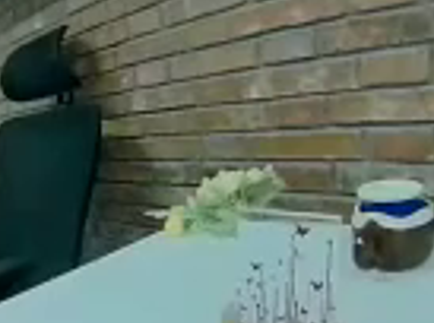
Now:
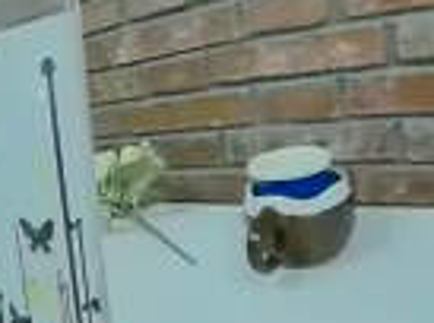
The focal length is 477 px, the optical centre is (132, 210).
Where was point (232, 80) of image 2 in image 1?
[347, 122]
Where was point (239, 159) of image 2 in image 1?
[347, 188]
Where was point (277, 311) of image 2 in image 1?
[371, 297]
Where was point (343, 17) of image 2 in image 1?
out of view
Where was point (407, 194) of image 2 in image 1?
out of view
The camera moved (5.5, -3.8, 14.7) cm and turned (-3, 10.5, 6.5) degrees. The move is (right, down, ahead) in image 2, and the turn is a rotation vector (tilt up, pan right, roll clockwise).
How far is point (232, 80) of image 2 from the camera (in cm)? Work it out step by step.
In image 1: (347, 122)
Lens distortion: too large to triangulate
Depth by eye ≈ 63.8 cm
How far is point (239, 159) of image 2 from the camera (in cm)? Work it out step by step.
In image 1: (347, 188)
Lens distortion: too large to triangulate
Depth by eye ≈ 68.1 cm
